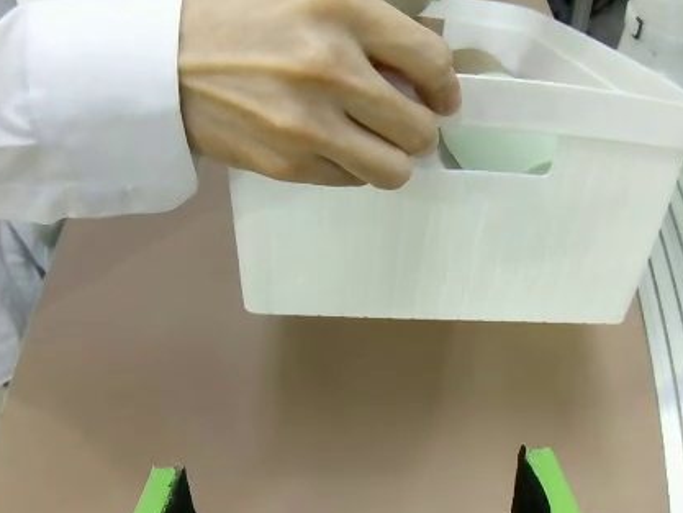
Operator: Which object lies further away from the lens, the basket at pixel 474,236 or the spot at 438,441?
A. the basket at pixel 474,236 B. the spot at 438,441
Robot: B. the spot at 438,441
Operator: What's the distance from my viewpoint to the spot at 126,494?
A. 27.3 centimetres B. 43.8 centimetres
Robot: B. 43.8 centimetres
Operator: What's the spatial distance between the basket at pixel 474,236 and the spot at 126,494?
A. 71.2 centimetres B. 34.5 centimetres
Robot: B. 34.5 centimetres
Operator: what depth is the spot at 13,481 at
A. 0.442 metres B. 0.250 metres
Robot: A. 0.442 metres
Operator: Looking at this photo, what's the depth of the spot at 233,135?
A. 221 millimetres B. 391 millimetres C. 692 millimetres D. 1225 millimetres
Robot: A. 221 millimetres
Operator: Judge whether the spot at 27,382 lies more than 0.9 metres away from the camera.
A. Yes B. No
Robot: B. No
